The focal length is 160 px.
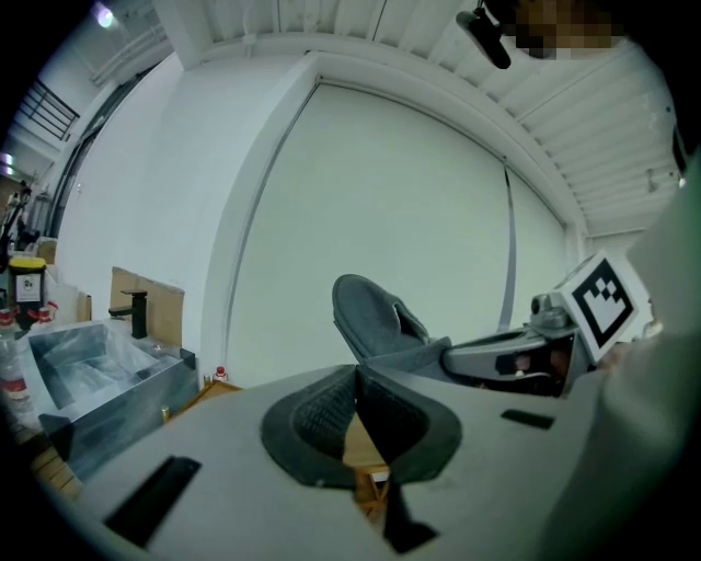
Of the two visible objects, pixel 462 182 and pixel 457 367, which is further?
pixel 462 182

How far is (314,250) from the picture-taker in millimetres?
718

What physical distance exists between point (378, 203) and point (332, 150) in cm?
39.7

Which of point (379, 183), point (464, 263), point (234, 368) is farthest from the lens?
point (464, 263)

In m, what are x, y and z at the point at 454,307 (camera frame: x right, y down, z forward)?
(0.591, 0.148, 0.860)

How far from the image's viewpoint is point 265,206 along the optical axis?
0.68m

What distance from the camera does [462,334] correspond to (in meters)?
0.87

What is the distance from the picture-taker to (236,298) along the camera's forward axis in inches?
25.04

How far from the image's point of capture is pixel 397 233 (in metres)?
0.80

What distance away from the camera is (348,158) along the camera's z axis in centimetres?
77.1

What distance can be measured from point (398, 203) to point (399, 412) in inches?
36.09

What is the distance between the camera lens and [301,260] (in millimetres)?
705

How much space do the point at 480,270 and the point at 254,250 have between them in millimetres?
1297

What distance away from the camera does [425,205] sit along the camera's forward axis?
2.777 ft

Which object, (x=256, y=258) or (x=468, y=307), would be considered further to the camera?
(x=468, y=307)

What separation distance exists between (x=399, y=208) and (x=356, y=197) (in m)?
0.23

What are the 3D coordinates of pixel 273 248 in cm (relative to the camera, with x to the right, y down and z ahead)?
(-34.8, -15.0, 68.1)

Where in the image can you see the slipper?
[372,318]
